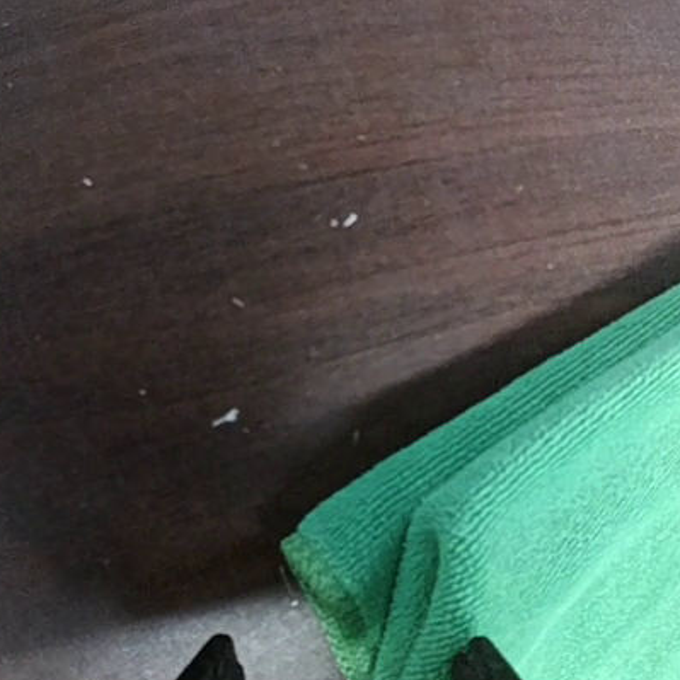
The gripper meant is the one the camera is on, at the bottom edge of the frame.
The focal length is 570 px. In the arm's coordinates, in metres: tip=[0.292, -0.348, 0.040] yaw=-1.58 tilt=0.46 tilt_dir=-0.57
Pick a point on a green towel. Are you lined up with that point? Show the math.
Green towel: pixel (641, 517)
Going straight down, the gripper lands at: (330, 630)
Gap right in the picture ≈ 0.079 m
Gap up in the picture ≈ 0.016 m
Picture right, in the arm's axes = (cos(yaw), sin(yaw)) = (cos(-1.58), sin(-1.58)) = (-0.009, -1.000)
Picture up, in the arm's axes = (-sin(yaw), cos(yaw)) = (1.000, -0.009)
Move = gap right × picture right + gap up × picture up = 0.079 × (-0.009, -1.000) + 0.016 × (1.000, -0.009) = (0.015, -0.079) m
New position = tip + move = (0.292, -0.348) + (0.015, -0.079) = (0.307, -0.427) m
Distance to move = √(0.015² + (-0.079)²) = 0.080 m
Lined up (within 0.02 m)? 0.080 ≥ 0.02, so no
